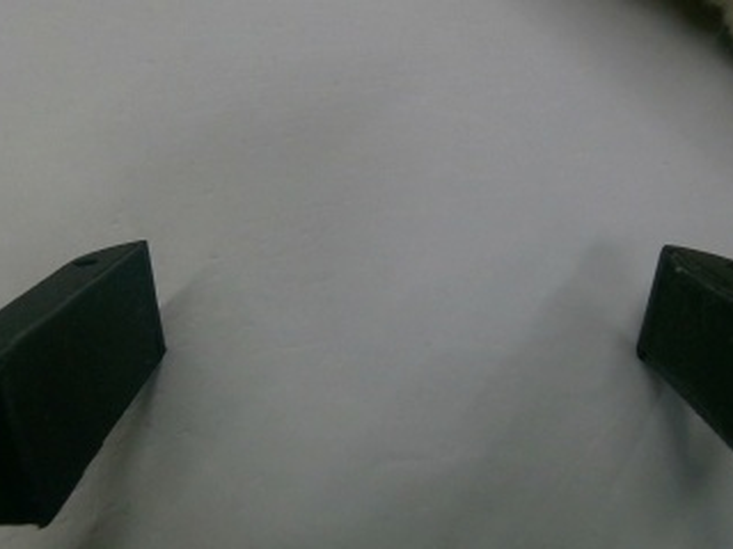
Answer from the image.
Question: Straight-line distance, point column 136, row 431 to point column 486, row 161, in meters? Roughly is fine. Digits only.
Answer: 0.09

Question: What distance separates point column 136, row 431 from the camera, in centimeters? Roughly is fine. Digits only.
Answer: 9

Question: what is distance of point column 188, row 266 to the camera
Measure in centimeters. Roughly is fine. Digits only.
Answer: 10

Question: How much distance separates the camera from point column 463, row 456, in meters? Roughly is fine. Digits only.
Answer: 0.09

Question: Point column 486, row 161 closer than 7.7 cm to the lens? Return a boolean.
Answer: False

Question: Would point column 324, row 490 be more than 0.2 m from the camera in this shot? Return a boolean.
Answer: False

